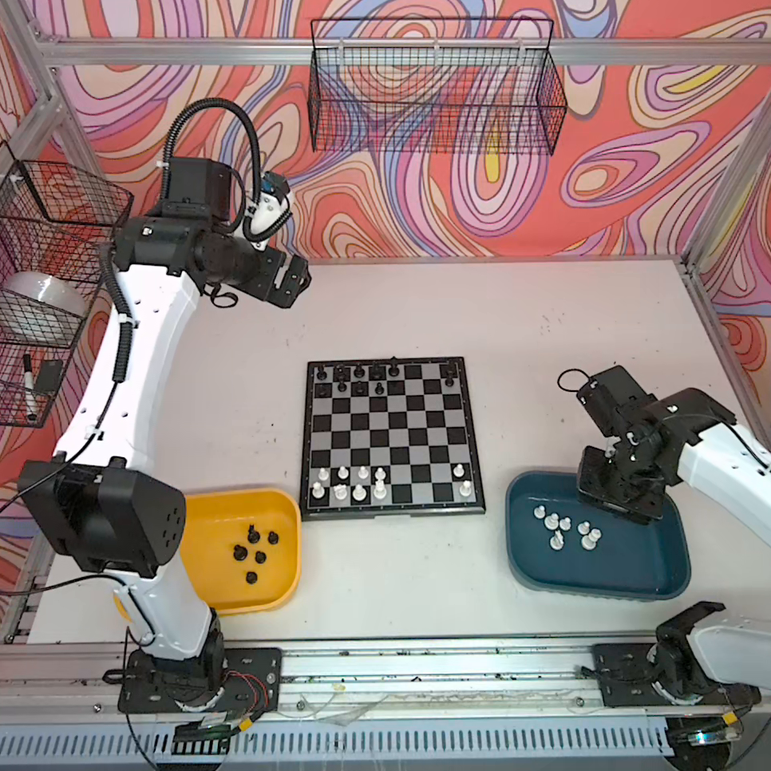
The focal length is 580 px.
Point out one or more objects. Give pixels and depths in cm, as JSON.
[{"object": "black white chess board", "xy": [383, 437], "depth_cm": 95.6}, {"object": "yellow plastic tray", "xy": [241, 553], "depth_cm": 84.2}]
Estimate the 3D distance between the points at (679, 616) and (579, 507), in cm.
16.7
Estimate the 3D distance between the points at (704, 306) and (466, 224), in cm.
53.1
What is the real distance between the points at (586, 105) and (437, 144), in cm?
26.8
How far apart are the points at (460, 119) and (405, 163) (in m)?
0.133
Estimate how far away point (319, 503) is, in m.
0.887
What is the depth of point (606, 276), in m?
1.280
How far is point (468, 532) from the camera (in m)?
0.878
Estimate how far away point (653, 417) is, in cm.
57.6
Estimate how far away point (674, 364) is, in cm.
108.2
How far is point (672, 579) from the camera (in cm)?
82.7
